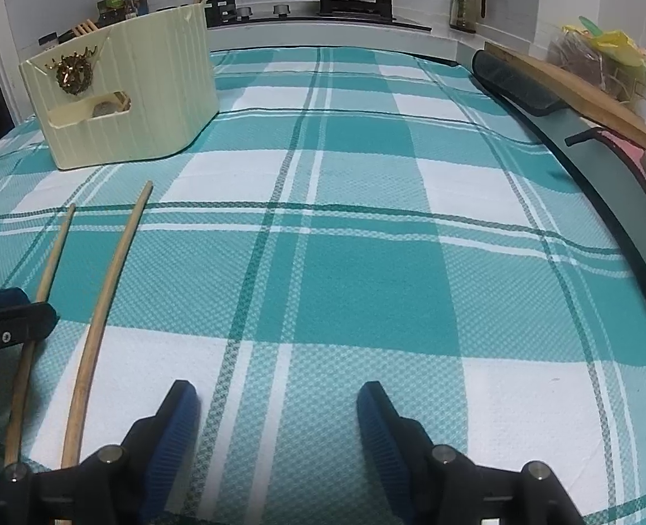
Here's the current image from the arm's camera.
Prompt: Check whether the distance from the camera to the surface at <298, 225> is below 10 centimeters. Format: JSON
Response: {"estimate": false}

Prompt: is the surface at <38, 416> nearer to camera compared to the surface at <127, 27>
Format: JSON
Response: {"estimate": true}

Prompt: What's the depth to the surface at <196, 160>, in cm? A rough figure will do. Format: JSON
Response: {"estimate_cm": 25}

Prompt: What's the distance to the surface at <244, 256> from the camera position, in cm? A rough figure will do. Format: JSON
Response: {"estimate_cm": 17}

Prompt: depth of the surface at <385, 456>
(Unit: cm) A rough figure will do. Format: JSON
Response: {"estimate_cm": 9}

